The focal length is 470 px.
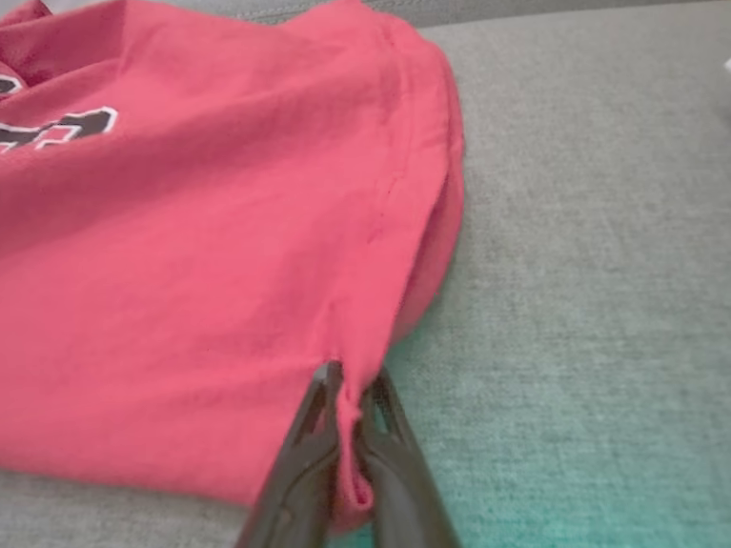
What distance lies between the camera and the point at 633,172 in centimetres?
14.4

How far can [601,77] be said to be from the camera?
0.19 m

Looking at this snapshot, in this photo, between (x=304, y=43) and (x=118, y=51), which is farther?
(x=118, y=51)

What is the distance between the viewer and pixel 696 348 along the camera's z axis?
0.338 ft

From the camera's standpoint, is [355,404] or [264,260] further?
[264,260]

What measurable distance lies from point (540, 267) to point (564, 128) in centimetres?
6.5

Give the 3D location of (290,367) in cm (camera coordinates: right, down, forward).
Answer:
(-1.7, 2.1, 10.2)

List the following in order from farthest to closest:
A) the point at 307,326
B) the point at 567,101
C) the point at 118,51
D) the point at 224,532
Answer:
1. the point at 118,51
2. the point at 567,101
3. the point at 307,326
4. the point at 224,532

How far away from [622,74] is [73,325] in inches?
8.04

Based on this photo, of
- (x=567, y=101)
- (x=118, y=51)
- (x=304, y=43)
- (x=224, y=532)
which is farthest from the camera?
(x=118, y=51)

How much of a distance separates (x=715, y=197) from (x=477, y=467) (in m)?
0.10

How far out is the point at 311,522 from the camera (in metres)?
0.06

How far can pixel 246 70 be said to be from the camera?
0.20 metres

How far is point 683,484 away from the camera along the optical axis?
0.09m

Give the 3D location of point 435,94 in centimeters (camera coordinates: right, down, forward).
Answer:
(2.3, -6.0, 17.0)

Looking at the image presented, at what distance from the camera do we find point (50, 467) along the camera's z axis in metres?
0.10

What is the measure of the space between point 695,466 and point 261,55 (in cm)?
19.9

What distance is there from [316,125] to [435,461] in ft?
0.38

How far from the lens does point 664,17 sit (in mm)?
233

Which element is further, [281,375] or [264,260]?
[264,260]

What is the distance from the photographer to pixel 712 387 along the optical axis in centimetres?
9.7

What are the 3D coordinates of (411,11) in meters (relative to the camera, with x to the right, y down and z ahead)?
(0.033, -0.194, 0.378)
